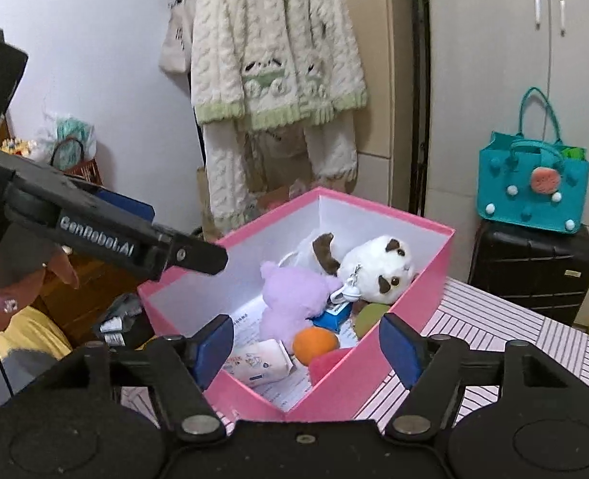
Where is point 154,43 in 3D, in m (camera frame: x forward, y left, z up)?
(1.210, 0.573, 0.792)

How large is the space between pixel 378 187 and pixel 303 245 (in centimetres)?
91.6

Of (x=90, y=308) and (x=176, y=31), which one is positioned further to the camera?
(x=176, y=31)

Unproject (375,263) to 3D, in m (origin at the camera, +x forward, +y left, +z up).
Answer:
(0.372, -0.086, -0.026)

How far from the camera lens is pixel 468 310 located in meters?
0.416

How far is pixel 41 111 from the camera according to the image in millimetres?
982

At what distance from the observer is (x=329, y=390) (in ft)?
0.783

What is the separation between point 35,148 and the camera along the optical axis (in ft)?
2.924

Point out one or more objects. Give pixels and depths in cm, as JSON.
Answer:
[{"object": "lilac plush", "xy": [290, 295], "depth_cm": 40.0}, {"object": "orange ball", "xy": [315, 343], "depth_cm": 35.8}, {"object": "pink box", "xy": [362, 389], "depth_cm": 29.5}, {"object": "small printed tissue pack", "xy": [259, 363], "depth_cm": 34.8}, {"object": "black suitcase", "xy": [534, 266], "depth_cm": 76.5}, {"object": "white-and-brown plush", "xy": [378, 262], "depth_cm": 37.1}]

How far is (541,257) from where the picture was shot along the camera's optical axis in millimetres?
746

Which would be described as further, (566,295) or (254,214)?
(254,214)

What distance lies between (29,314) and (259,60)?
38.02 inches

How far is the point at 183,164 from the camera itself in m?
1.527

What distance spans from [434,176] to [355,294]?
817mm

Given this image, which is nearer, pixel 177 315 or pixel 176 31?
pixel 177 315

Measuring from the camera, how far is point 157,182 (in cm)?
146.3

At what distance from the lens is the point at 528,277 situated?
0.785 meters

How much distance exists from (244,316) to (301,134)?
3.549ft
